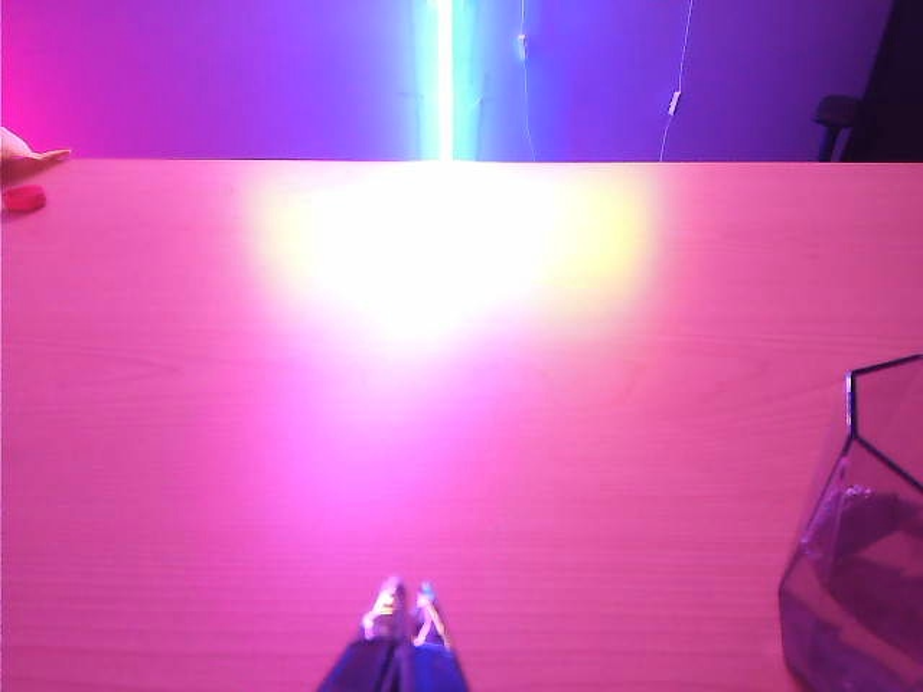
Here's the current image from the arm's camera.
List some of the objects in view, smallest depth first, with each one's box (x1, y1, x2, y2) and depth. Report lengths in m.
1. glass geometric terrarium: [779, 355, 923, 692], 0.184 m
2. red object: [3, 185, 46, 212], 0.577 m
3. black chair: [815, 95, 860, 161], 1.381 m
4. neon light tube: [436, 0, 454, 161], 1.647 m

